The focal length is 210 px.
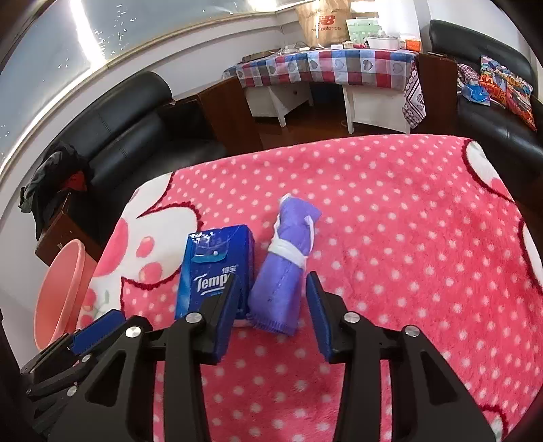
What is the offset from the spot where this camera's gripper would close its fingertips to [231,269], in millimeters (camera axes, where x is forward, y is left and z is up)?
(5, 28, 7)

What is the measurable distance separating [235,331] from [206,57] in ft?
5.402

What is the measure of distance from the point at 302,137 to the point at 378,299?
1.279 m

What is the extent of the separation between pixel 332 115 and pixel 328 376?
160.3 cm

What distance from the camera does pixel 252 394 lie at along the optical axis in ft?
0.328

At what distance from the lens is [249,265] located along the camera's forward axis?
0.472 ft

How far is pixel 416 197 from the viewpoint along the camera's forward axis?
6.06 inches

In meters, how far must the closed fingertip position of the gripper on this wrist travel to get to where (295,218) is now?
0.043

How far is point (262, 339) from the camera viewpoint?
0.124 m

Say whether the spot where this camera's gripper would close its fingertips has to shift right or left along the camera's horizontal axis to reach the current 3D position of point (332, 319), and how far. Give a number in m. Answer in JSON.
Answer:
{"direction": "right", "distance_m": 0.024}

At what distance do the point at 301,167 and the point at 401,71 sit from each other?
910 mm

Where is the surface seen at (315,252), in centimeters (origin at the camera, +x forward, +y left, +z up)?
(15.5, -3.2, -2.1)

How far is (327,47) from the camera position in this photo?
88.0 cm

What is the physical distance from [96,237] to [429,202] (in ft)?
2.713

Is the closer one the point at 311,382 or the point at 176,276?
the point at 311,382

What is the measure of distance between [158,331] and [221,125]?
2.323 feet

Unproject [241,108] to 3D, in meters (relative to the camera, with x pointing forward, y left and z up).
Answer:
(0.676, 0.112, 0.421)

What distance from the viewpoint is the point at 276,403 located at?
9.4 centimetres

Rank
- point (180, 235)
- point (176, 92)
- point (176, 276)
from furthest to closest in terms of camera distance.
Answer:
point (176, 92)
point (180, 235)
point (176, 276)

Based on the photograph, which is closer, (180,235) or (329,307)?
(329,307)

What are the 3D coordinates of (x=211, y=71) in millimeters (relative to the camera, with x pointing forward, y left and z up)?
(1181, 445, 1107)

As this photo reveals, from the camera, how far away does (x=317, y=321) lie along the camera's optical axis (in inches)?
3.37

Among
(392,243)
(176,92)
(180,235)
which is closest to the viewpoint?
(392,243)

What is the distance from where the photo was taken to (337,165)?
0.197 meters

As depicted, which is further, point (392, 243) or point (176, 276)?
point (176, 276)

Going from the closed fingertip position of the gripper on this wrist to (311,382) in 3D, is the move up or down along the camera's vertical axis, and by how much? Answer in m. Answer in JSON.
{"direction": "down", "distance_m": 0.059}

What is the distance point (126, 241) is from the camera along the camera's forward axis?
0.229m
